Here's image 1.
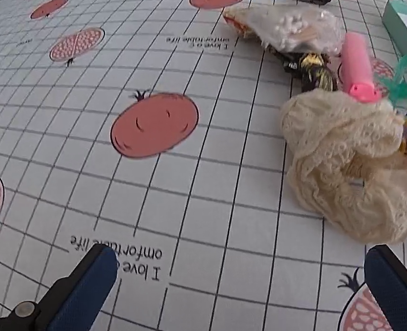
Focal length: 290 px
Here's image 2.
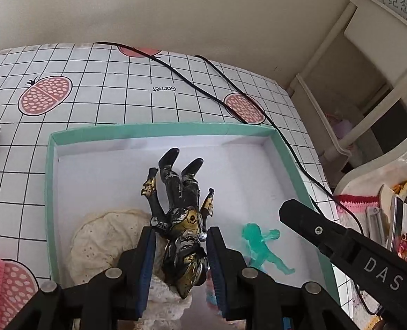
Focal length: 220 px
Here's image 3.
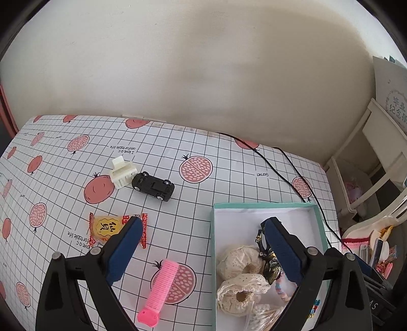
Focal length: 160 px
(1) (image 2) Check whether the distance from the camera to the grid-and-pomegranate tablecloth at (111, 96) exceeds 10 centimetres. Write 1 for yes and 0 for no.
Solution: 1
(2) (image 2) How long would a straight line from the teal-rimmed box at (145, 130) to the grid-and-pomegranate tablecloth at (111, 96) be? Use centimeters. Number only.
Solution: 8.2
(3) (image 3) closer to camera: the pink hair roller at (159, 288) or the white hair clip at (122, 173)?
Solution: pink hair roller
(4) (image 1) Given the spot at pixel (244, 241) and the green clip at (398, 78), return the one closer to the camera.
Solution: spot at pixel (244, 241)
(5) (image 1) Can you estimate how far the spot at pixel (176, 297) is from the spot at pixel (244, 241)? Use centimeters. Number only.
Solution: 5.4
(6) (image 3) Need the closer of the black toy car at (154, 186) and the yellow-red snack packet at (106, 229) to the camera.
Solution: yellow-red snack packet
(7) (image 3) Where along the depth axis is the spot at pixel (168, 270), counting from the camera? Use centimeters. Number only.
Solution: 17.7
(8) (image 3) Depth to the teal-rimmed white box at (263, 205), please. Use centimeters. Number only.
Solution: 25.5
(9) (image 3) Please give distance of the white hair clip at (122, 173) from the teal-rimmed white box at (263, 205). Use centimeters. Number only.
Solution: 25.2
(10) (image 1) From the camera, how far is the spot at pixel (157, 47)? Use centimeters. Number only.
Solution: 28.5
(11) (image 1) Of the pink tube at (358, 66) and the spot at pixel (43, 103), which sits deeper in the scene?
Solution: spot at pixel (43, 103)
